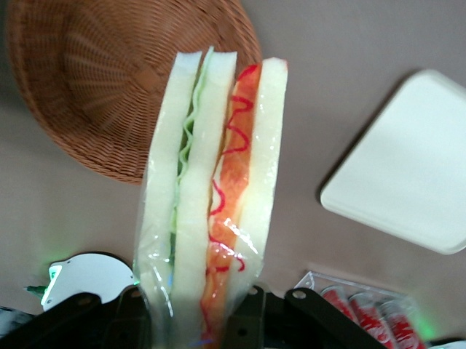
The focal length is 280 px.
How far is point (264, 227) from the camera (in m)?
0.115
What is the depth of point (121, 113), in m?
0.399
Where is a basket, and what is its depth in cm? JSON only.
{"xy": [95, 81], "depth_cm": 37.5}
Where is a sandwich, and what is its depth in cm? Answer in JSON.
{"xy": [215, 189], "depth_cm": 11.3}
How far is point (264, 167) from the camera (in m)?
0.116
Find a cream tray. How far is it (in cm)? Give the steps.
Location: (408, 167)
Edges: (386, 232), (445, 76)
Size in the image = sqrt((445 - 386)^2 + (232 - 76)^2) = 167 px
True size: about 30.2 cm
Depth = focal length * true size / size in the image = 280 * 30.2 / 167 = 50.6 cm
